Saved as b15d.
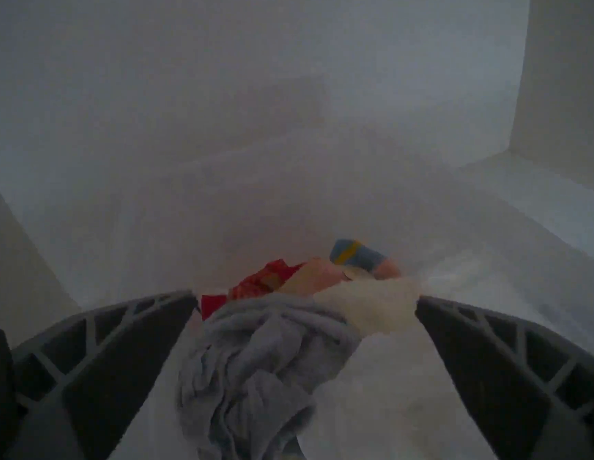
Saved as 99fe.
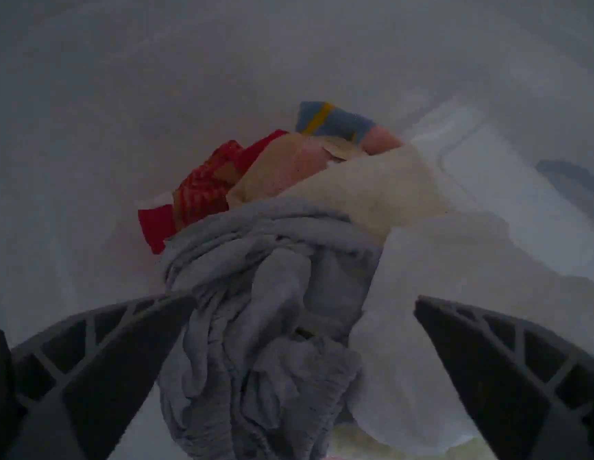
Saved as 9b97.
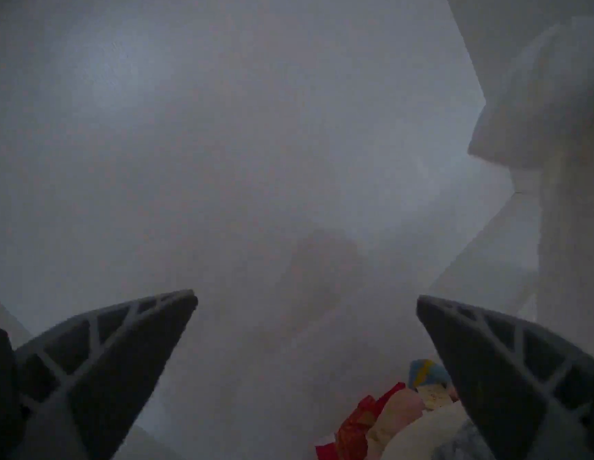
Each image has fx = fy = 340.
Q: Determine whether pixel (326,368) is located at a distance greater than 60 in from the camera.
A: no
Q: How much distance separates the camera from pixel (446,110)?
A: about 26.6 in
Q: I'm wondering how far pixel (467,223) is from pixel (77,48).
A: about 32.5 in
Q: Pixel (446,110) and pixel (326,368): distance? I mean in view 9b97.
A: about 23.3 in
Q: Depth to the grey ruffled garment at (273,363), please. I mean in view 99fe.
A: about 6.4 in
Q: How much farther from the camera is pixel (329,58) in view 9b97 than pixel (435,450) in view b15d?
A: 13.5 in
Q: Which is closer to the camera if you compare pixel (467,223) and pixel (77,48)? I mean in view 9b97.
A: pixel (77,48)
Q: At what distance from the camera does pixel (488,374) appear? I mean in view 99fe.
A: about 2.9 in
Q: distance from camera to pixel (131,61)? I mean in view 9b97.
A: about 16.6 in
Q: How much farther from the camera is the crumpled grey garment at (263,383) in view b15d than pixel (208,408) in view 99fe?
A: 3.5 in
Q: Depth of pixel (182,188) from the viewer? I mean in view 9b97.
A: about 19.2 in
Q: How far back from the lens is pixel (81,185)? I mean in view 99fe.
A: about 14.4 in
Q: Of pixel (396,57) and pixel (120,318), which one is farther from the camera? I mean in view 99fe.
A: pixel (396,57)
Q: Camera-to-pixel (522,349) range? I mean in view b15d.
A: about 2.8 in
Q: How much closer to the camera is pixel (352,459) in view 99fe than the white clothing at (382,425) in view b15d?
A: 1.6 in
